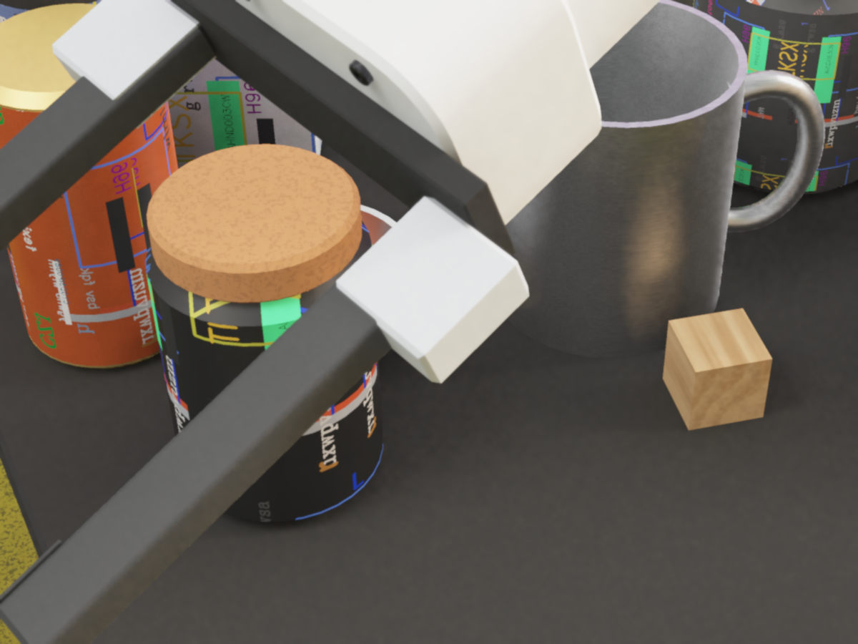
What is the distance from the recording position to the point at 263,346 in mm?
481

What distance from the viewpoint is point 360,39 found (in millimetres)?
269

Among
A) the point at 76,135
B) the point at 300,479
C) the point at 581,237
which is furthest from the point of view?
the point at 581,237

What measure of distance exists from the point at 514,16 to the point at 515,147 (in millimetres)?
26

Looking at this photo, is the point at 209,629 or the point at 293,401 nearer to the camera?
the point at 293,401

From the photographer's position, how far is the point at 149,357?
59.8 centimetres

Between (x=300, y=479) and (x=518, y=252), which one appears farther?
(x=518, y=252)

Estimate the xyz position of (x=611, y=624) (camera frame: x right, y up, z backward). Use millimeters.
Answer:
(58, -96, -504)

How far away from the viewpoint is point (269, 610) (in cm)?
51.1

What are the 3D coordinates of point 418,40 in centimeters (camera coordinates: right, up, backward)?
(-0.2, 4.7, -26.6)

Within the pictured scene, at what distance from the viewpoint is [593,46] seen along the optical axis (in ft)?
0.974

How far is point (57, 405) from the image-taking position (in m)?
0.585

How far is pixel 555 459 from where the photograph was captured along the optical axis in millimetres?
559

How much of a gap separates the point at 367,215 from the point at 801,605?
0.761ft

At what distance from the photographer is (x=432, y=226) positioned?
10.76 inches

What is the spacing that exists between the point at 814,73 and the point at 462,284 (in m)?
0.401

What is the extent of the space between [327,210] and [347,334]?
8.69 inches

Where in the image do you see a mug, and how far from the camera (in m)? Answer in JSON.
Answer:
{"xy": [653, 189], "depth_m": 0.549}
